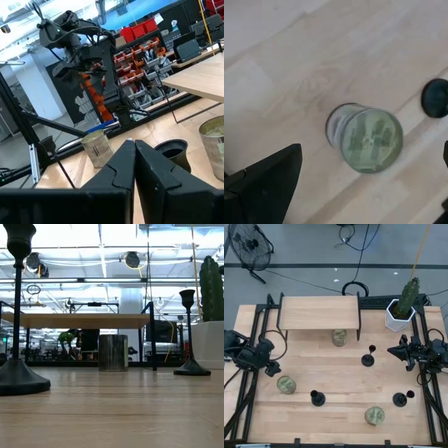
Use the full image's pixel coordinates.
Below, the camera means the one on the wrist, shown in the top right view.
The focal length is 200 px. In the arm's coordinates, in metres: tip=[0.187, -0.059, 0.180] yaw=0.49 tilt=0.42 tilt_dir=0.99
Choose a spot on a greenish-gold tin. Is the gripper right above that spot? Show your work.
Greenish-gold tin: at (366, 137)
Where the gripper would land: (311, 109)
Offset right in the image ≈ 0.041 m
Offset up in the image ≈ -0.022 m
Image right, in the arm's axes = (cos(yaw), sin(yaw)) = (cos(0.49), sin(0.49)) = (0.882, 0.471)
Image up, in the arm's axes = (-sin(yaw), cos(yaw)) = (-0.471, 0.882)
Move = offset right × image right + offset up × image up = 0.041 × (0.882, 0.471) + (-0.022) × (-0.471, 0.882) = (0.047, 0.000) m
Goal = tip + move = (0.187, -0.059) + (0.047, 0.000) = (0.234, -0.059) m
Length of the move = √(0.047² + 0.000²) = 0.047 m
Lined up (within 0.02 m)? 0.047 ≥ 0.02, so no
